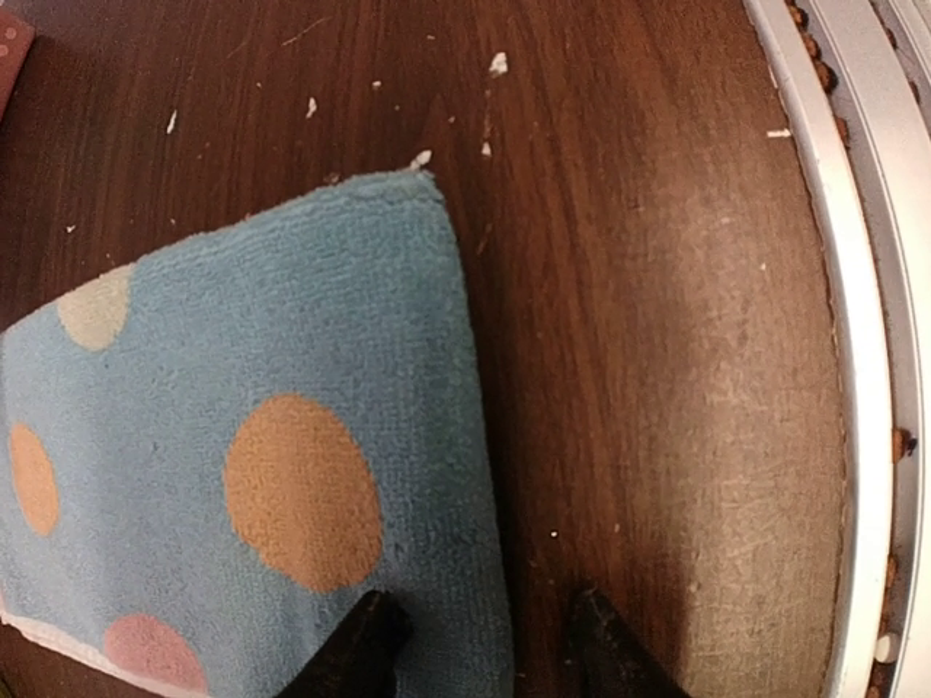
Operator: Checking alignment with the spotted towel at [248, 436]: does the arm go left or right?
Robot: Left.
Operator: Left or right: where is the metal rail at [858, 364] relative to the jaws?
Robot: Right.
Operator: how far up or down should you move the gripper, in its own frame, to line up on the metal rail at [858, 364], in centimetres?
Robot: Up 5.2 centimetres.
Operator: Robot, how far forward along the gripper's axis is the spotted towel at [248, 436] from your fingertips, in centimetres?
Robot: 2.2 centimetres.
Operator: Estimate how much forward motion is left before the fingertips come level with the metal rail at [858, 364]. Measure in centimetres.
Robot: 1.3 centimetres.
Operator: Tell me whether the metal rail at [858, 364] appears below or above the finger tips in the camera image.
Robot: Above.
